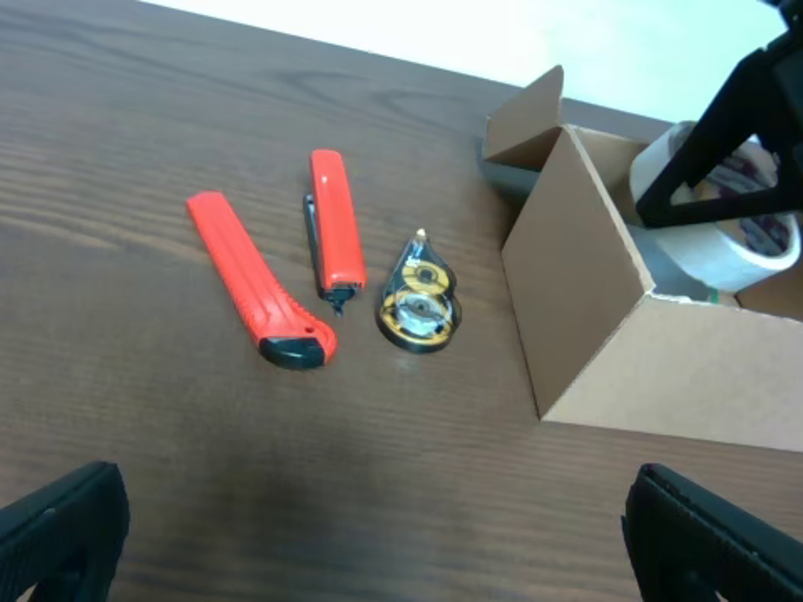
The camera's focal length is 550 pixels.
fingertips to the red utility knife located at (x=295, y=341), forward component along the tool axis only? 15.8 cm.
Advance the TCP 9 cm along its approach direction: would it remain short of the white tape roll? Yep.
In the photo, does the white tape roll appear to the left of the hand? Nope.
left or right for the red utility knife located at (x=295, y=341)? Left.
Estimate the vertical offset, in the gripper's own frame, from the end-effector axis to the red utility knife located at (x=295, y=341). 6.2 cm down.
